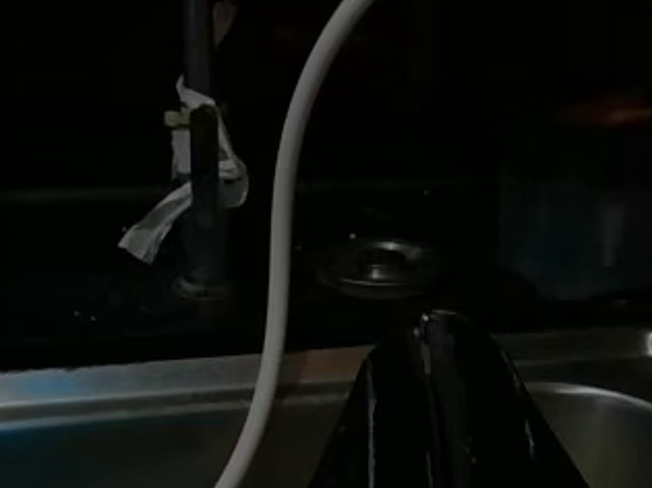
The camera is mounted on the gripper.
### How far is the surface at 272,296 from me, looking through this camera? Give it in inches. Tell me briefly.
That's 17.9 inches.

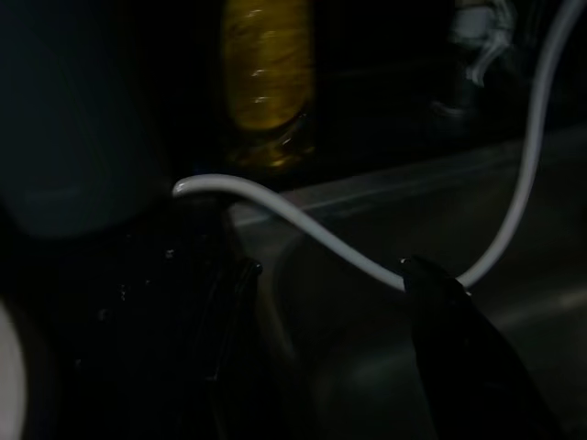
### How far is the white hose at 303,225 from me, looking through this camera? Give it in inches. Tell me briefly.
That's 11.3 inches.

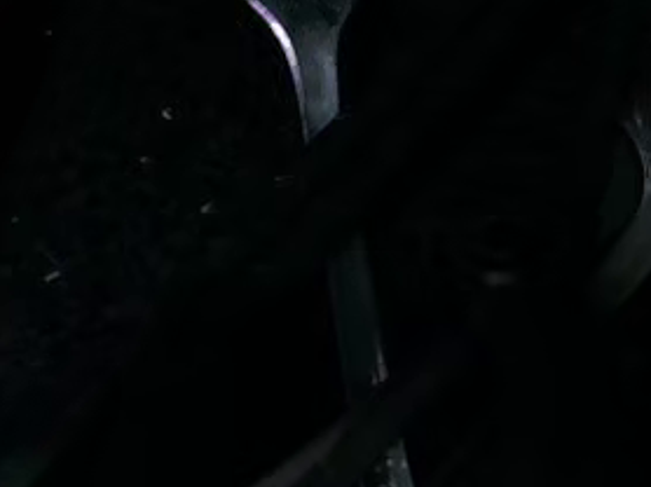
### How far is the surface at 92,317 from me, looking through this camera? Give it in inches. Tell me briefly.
That's 5.4 inches.

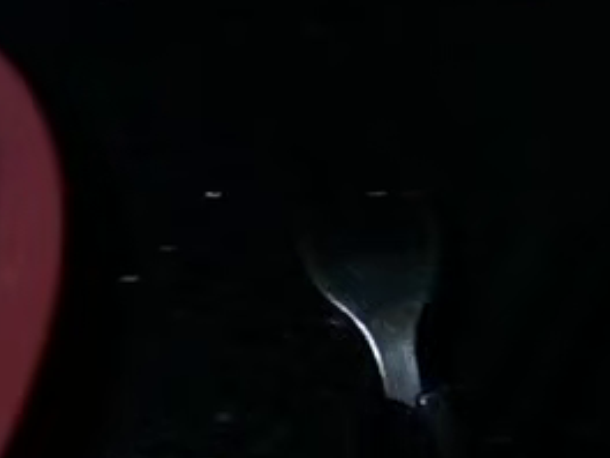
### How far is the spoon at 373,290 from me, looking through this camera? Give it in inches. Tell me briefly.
That's 5.8 inches.

